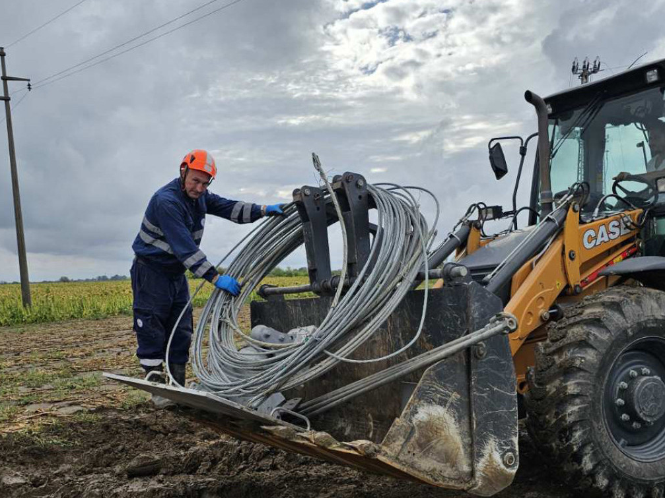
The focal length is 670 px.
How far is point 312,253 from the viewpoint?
422 centimetres

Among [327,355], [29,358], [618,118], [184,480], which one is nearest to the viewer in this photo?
[327,355]

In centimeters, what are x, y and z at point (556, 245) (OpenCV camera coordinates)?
(138, -2, 413)

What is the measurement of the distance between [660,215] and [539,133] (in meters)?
1.11

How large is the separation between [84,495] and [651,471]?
10.8ft

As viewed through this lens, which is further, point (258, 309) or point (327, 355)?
point (258, 309)

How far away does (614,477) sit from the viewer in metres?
3.55

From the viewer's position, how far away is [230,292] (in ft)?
14.7

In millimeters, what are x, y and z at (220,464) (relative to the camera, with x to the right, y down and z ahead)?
(-780, 1505, 4713)

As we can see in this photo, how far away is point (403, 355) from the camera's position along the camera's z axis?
13.0 ft

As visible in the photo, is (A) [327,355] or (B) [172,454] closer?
(A) [327,355]

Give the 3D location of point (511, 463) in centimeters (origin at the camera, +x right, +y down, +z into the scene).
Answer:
(88, 106, 331)

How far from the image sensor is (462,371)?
10.9 ft

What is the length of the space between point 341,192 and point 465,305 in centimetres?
104

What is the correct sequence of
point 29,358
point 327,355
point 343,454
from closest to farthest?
point 343,454 → point 327,355 → point 29,358

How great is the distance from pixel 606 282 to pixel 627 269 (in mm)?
420

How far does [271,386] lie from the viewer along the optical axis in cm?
358

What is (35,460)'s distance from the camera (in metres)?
5.19

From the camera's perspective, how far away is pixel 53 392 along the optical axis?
784 cm

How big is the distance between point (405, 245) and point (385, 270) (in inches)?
9.0

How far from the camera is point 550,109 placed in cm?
559

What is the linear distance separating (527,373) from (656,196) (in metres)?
1.96

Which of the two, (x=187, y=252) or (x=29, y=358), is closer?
(x=187, y=252)
